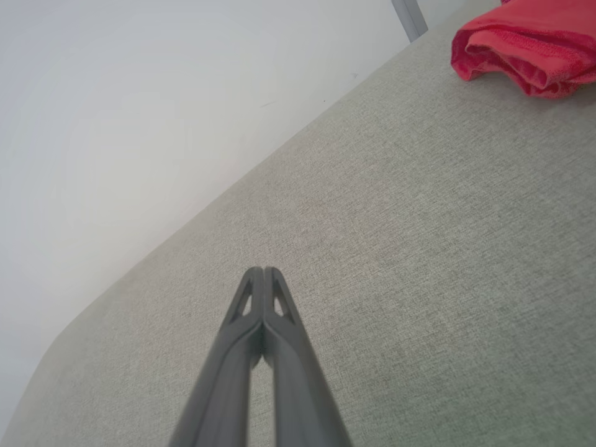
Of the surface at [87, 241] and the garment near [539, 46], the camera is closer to the garment near [539, 46].
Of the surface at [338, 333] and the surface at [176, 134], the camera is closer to the surface at [338, 333].
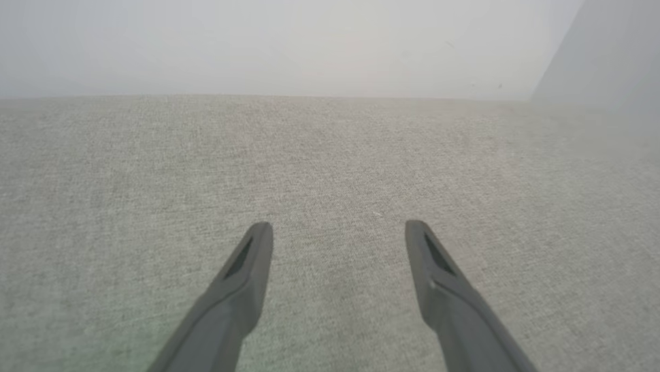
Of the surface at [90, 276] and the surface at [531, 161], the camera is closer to the surface at [90, 276].
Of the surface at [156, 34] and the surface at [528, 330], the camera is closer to the surface at [528, 330].
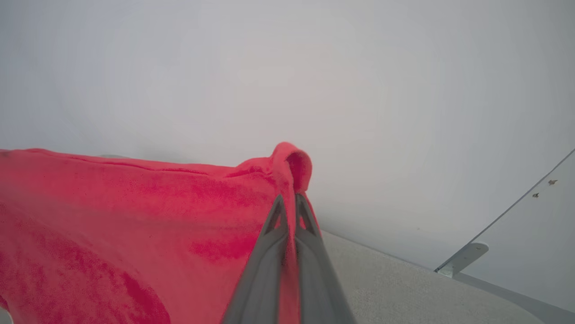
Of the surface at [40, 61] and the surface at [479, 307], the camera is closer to the surface at [479, 307].
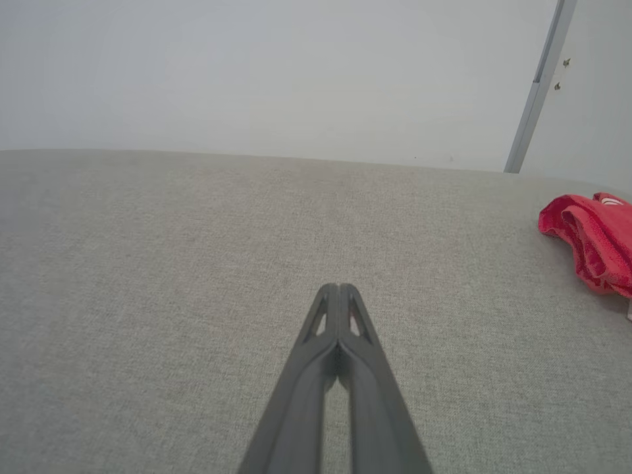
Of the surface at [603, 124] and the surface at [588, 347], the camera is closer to the surface at [588, 347].
